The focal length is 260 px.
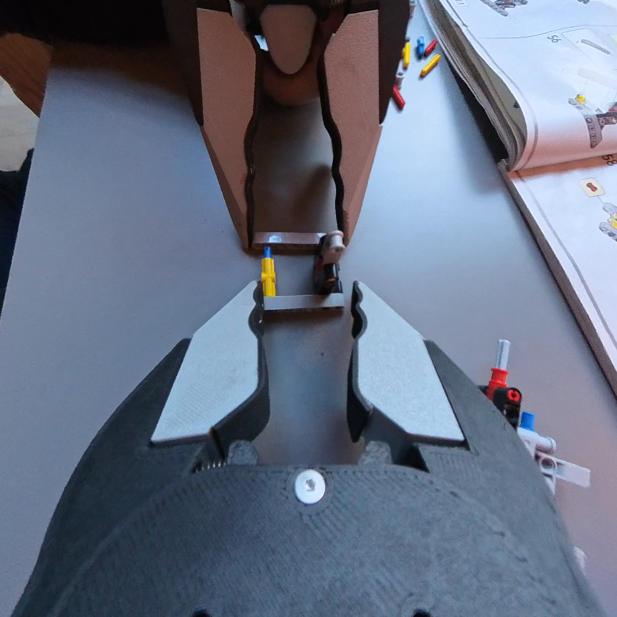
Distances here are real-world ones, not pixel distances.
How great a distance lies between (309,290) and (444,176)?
5.03 inches

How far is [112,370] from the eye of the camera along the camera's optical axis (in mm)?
146

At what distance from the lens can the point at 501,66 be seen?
183 millimetres

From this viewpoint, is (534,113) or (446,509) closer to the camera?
(446,509)

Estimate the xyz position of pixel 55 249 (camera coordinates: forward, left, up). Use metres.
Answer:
(0.165, 0.162, 0.038)

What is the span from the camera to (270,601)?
37 millimetres

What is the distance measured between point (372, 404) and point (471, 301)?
0.124 meters

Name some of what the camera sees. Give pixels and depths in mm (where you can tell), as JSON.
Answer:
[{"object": "yellow connector", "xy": [268, 279]}, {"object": "open instruction booklet", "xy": [550, 100], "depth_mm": 168}]

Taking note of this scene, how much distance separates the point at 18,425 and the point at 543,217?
0.331m

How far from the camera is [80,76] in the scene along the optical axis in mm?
206

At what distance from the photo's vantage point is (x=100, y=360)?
14.7 centimetres

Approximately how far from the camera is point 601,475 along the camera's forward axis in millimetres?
132

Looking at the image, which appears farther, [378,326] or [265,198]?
[265,198]

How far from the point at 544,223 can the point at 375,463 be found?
197 millimetres

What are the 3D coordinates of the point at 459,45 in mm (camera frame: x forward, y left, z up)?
(207, -120, 210)

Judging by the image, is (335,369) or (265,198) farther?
(265,198)

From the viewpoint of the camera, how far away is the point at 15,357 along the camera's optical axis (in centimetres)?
14.7

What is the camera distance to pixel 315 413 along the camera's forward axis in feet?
0.460
